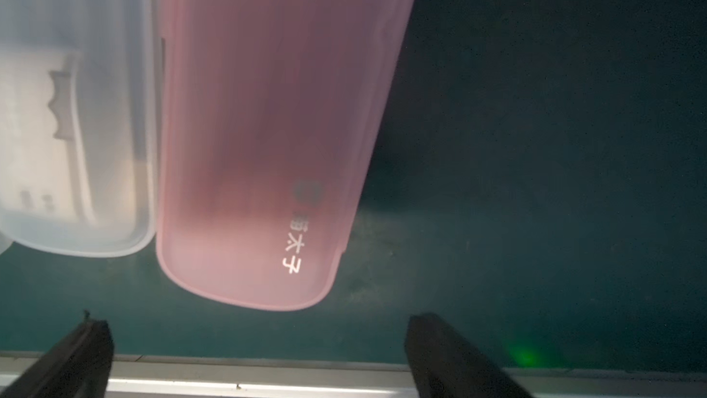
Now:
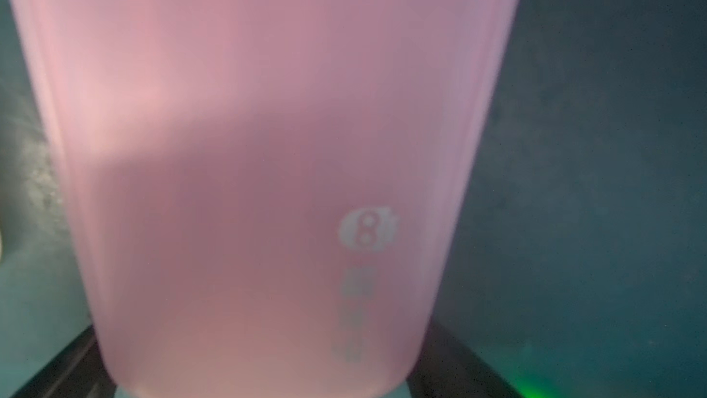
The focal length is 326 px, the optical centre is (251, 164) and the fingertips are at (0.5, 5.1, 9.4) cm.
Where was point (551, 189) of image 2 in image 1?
[503, 187]
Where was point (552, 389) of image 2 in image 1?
[538, 347]
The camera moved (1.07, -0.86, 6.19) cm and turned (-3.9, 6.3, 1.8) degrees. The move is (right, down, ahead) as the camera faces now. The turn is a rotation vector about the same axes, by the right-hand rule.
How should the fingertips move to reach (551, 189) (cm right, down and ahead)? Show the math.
In image 1: (503, 187)
Lens distortion: small
Corrected for the turn = (503, 187) rotated by (3.9, -6.3, -1.8) degrees = (450, 157)
Disparity in x = 450 - 551 = -101 px
Pixels from centre = 450 - 251 = 199 px
Depth = (focal length × move right - pixels from centre × move ahead) / disparity = (326 × 1.07 - 199 × 6.19) / (-101) = (348.82 - 1231.81) / (-101) = -882.99 / (-101) = 8.7 cm
Right of the camera = (x - centre x) × depth / focal length = (551 - 251) × 8.7 / 326 = 8.0 cm
Down from the camera = (y - centre y) × depth / focal length = (189 - 164) × 8.7 / 326 = 0.7 cm
Offset = (right, down, depth) - fingertips = (8.0, 0.7, 8.7) - (0.5, 5.1, 9.4) = (7.5, -4.4, -0.7) cm
Between the fingers? no
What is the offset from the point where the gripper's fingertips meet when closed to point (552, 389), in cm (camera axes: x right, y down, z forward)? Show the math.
In image 1: (538, 347)
Lens distortion: small
Corrected for the turn = (538, 347) rotated by (3.9, -6.3, -1.8) degrees = (477, 298)
Disparity in y = 298 - 389 = -91 px
Pixels from centre = 298 - 164 = 134 px
Depth = (focal length × move down - pixels from centre × move ahead) / disparity = (326 × (-0.86) - 134 × 6.19) / (-91) = (-280.36 - 829.46) / (-91) = -1109.82 / (-91) = 12.2 cm
Right of the camera ≈ 11.3 cm
Down from the camera ≈ 7.9 cm
Offset = (right, down, depth) - fingertips = (11.3, 7.9, 12.2) - (0.5, 5.1, 9.4) = (10.8, 2.8, 2.8) cm
Between the fingers? no
